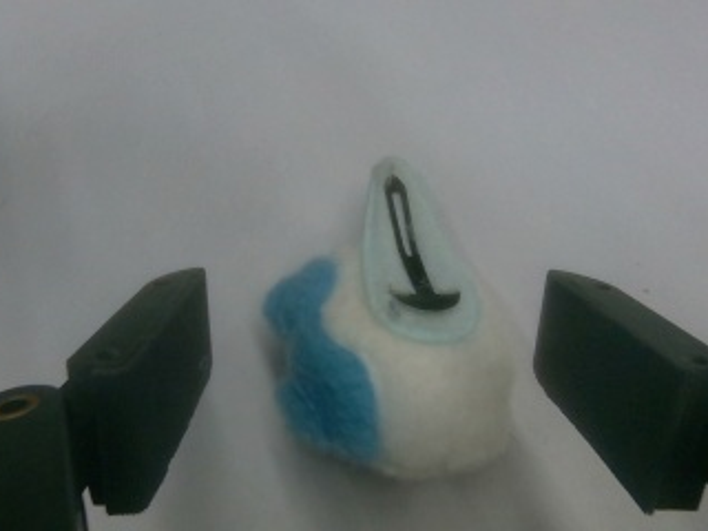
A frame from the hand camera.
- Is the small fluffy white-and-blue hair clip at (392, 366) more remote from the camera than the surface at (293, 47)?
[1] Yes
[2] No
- 2
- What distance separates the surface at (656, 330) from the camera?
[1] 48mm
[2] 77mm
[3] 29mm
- 2
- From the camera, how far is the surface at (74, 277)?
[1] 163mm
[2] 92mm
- 1
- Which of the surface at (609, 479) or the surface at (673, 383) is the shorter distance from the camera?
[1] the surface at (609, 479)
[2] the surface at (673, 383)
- 2
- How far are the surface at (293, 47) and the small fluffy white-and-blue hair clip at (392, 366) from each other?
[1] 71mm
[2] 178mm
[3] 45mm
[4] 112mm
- 2
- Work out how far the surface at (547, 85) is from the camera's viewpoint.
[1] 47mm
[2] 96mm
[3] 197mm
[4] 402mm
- 3
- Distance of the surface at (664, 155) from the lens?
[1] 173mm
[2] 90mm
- 1
